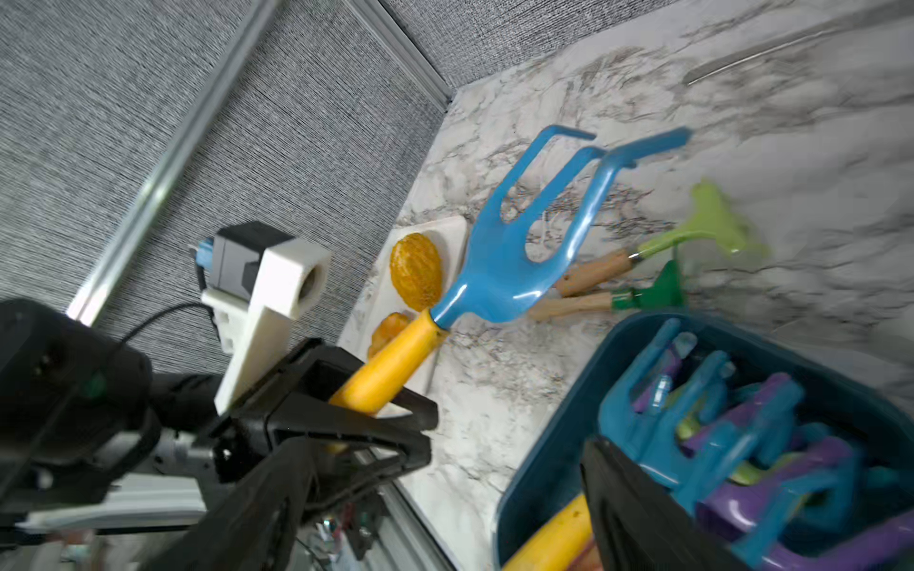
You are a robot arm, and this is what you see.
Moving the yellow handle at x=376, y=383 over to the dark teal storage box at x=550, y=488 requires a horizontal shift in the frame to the right.
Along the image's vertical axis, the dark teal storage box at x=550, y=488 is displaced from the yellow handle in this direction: down.
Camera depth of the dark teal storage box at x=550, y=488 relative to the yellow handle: farther.
